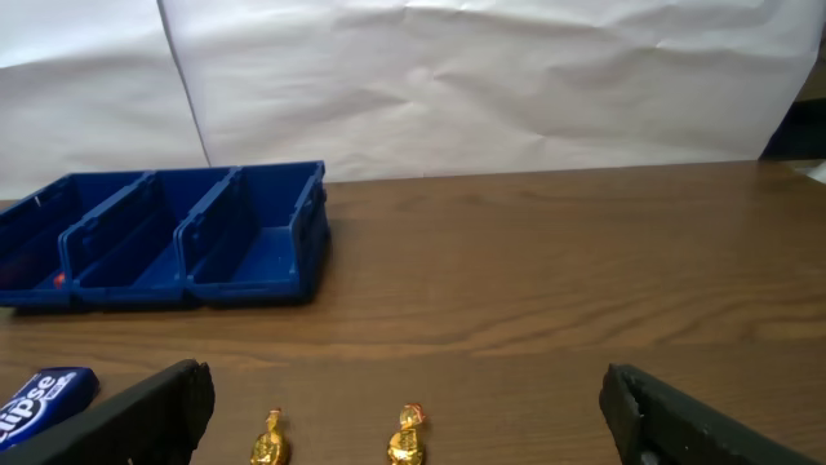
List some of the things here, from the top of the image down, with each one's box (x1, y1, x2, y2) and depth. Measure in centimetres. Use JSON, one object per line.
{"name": "white paper sheet", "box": [0, 0, 206, 199], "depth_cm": 54.6}
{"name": "white paper sheet", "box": [164, 0, 823, 180], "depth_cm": 55.4}
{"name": "blue plastic bin", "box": [178, 161, 329, 302], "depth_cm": 49.9}
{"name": "blue plastic bin", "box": [61, 168, 230, 305], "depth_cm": 41.5}
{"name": "blue plastic bin", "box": [0, 172, 142, 306], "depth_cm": 42.1}

